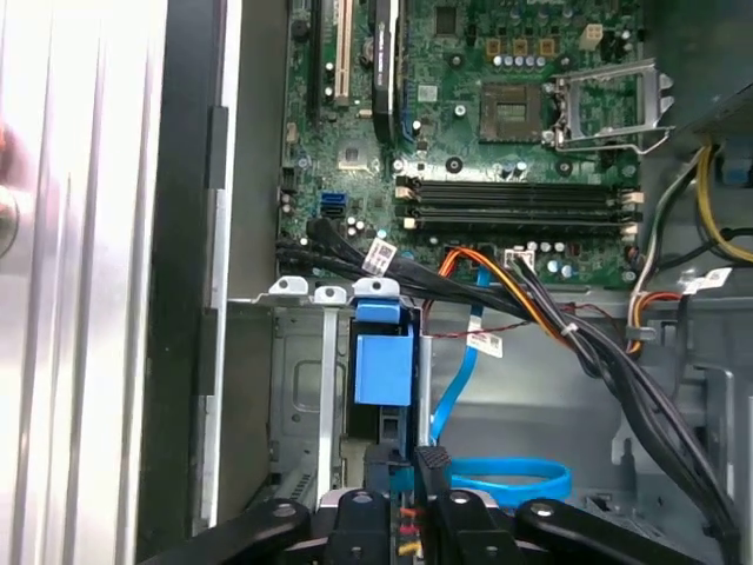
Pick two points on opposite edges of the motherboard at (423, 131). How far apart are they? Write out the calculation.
Real span ~ 23.1 cm
Opposite edges: (285, 123), (630, 144)
Span in pixels = sqrt((630 - 285)**2 + (144 - 123)**2) = 346 px
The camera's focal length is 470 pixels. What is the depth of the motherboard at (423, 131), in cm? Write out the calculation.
Distance from the camera = focal length * real span / span in pixels = 470 * 23.1 / 346 = 31.4 cm
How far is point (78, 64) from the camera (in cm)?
36.3
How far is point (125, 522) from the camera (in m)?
0.34
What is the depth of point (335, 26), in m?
0.33
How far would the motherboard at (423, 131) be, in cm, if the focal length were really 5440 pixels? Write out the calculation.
Distance from the camera = focal length * real span / span in pixels = 5440 * 23.1 / 346 = 363.2 cm
